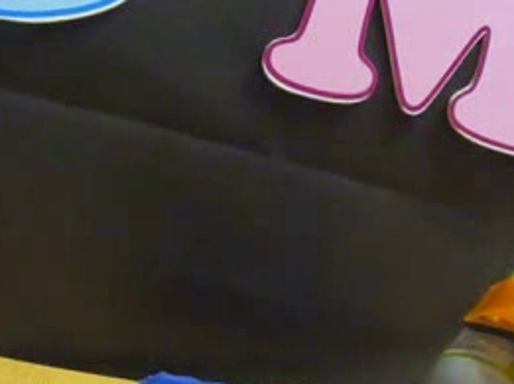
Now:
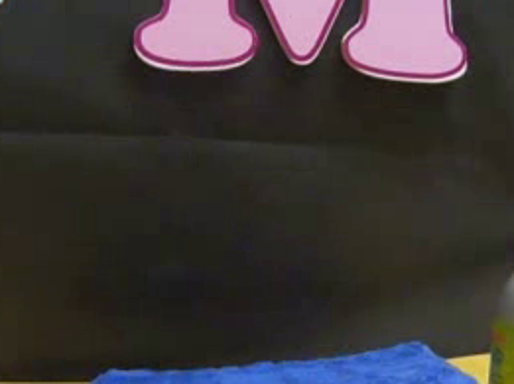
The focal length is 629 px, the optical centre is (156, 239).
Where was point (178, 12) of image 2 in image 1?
[311, 37]
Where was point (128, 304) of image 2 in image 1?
[188, 310]
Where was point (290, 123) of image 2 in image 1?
[381, 165]
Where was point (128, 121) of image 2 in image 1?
[233, 131]
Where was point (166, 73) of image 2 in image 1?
[284, 94]
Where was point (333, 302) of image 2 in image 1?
[375, 343]
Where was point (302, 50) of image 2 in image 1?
[414, 100]
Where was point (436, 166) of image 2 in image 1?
[499, 233]
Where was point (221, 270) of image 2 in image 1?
[283, 294]
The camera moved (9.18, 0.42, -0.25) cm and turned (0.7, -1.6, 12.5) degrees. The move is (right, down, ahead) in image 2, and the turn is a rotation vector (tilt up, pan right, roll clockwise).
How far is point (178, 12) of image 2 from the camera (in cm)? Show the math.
In image 1: (311, 37)
Lens distortion: too large to triangulate
Estimated depth: about 56.7 cm
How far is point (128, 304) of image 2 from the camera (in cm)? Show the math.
In image 1: (188, 310)
Lens distortion: too large to triangulate
Estimated depth: about 61.0 cm
